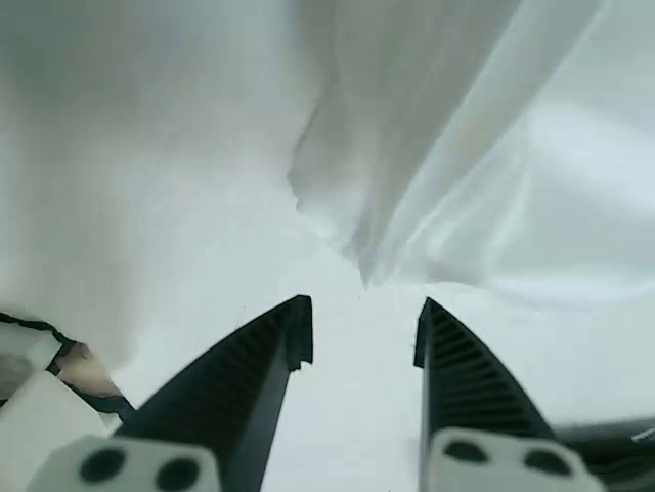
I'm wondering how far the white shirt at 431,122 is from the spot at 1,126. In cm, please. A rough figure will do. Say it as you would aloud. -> fifteen centimetres
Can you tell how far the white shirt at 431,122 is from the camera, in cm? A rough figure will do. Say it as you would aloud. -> fifteen centimetres
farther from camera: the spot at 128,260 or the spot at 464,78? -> the spot at 128,260
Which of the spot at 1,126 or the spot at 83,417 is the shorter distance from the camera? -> the spot at 1,126
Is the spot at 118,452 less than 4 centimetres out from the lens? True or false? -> false
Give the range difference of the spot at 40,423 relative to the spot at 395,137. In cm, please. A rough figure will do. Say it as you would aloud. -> five centimetres
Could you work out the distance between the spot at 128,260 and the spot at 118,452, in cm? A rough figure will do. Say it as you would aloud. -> twelve centimetres
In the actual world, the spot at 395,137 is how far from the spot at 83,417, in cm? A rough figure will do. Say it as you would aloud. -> eighteen centimetres
